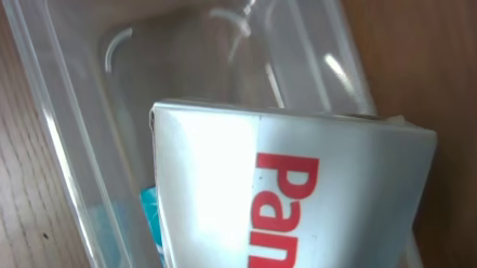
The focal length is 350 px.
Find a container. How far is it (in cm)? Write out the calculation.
Position in the image: (134, 36)
Opposite edges: (54, 141), (350, 43)
Apparent span = sqrt((350 - 54)**2 + (141 - 43)**2) = 312 px
Actual span ~ 22.0 cm
Distance = focal length * actual span / apparent span = 350 * 22.0 / 312 = 24.7 cm
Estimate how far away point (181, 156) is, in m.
0.064
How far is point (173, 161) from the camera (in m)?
0.064
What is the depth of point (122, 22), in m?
0.235
